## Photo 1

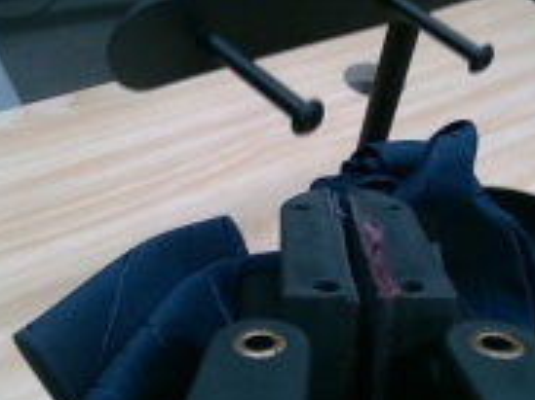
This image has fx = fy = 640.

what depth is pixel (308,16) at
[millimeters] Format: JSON {"result_mm": 180}
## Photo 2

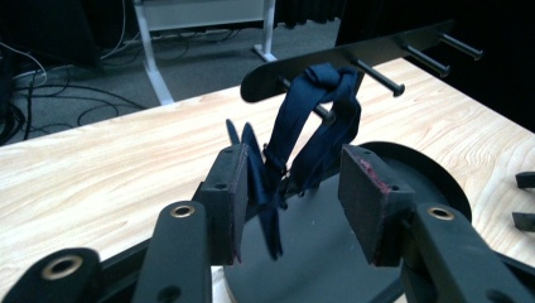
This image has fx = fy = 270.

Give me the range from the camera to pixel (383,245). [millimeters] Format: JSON {"result_mm": 77}
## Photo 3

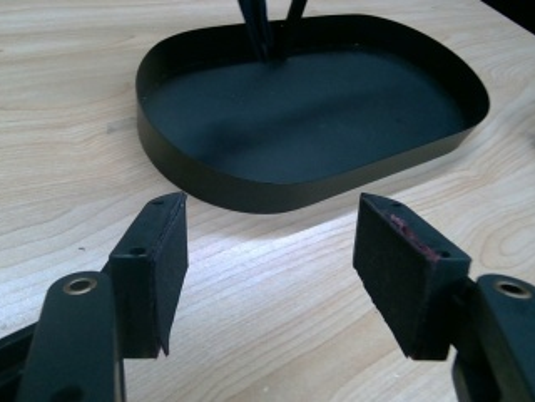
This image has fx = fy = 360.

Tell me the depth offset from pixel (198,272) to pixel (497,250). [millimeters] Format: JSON {"result_mm": 68}
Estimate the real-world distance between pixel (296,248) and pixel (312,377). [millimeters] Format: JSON {"result_mm": 68}
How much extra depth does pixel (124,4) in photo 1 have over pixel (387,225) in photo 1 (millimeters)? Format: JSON {"result_mm": 1742}
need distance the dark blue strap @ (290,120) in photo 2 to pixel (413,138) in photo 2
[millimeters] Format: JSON {"result_mm": 358}
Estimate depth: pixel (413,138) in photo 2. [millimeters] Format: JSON {"result_mm": 430}
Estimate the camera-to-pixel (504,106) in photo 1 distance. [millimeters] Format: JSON {"result_mm": 494}
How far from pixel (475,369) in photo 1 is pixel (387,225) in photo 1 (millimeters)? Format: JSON {"result_mm": 32}
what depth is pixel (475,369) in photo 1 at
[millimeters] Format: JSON {"result_mm": 66}
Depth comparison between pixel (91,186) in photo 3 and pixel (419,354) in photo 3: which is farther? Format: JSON {"result": "pixel (91,186) in photo 3"}
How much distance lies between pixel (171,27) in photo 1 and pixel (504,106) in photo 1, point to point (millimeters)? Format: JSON {"result_mm": 401}
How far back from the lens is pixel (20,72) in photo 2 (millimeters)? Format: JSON {"result_mm": 1466}
